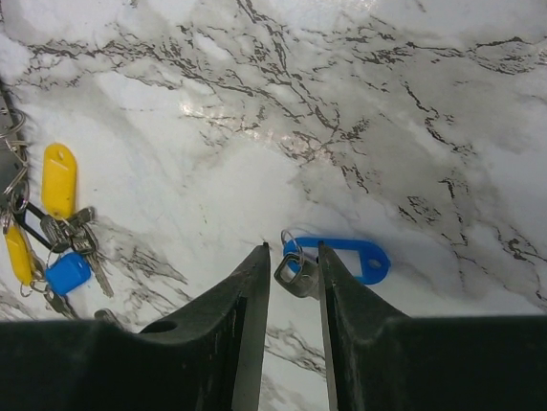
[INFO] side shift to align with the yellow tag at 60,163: Left by 14 centimeters.
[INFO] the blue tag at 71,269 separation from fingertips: 18 centimeters.
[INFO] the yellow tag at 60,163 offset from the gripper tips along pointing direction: 8 centimeters.
